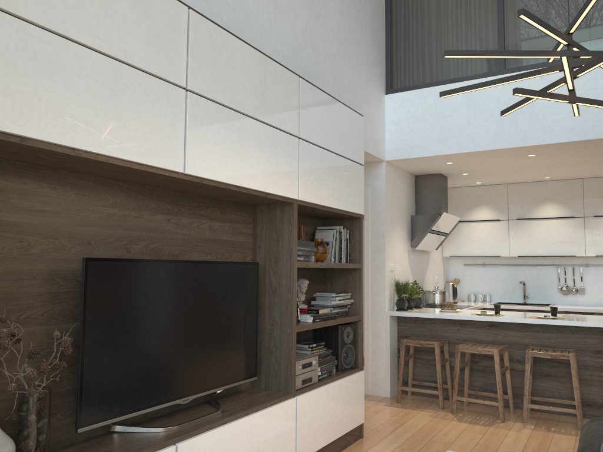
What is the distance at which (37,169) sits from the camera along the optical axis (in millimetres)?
2103

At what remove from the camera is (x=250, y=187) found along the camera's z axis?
9.14 feet

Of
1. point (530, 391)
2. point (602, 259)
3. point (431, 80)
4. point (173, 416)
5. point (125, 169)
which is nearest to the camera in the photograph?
point (125, 169)

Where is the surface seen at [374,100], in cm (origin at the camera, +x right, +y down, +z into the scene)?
(73, -126, 523)

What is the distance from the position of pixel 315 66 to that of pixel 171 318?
2.51 meters

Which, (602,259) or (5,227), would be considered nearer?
(5,227)

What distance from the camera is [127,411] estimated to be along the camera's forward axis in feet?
7.47

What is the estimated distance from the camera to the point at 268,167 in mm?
2943

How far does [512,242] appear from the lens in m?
6.69

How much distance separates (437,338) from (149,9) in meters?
4.16

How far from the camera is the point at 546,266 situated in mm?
6751

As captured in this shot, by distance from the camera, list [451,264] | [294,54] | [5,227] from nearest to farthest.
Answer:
[5,227], [294,54], [451,264]

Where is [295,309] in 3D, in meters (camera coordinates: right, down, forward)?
(-0.03, 0.51, 3.17)

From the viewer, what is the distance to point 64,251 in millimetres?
2192

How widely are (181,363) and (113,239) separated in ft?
2.28

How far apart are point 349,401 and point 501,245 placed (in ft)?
12.8

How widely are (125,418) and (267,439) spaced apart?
2.89ft

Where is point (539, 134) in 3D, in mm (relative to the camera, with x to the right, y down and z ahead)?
(2137, -822, 4685)

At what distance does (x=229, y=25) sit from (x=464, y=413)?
3.76 metres

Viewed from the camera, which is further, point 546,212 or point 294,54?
point 546,212

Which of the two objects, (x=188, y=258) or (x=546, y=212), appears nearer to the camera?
(x=188, y=258)

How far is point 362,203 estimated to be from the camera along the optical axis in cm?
404

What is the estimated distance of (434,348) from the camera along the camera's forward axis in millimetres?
5238
